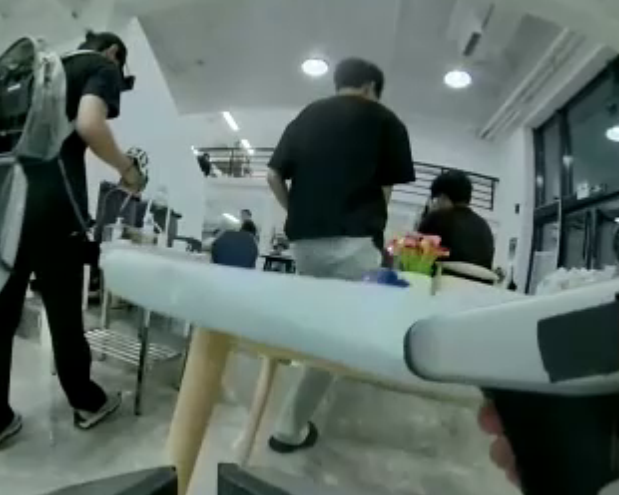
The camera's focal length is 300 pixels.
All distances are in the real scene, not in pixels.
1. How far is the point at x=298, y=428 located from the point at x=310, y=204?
about 91 cm
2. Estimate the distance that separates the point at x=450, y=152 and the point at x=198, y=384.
about 810 cm
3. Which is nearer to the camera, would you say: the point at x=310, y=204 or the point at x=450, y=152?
the point at x=310, y=204
